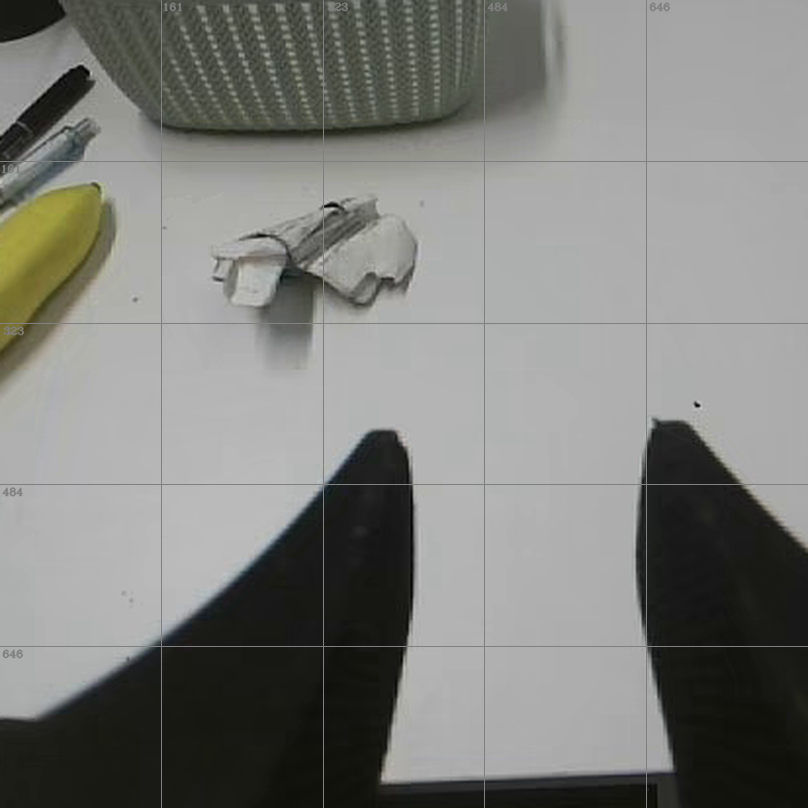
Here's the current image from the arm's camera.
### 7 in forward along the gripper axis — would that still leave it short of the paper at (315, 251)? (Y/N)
Y

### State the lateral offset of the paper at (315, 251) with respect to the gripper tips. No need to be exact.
left 3 in

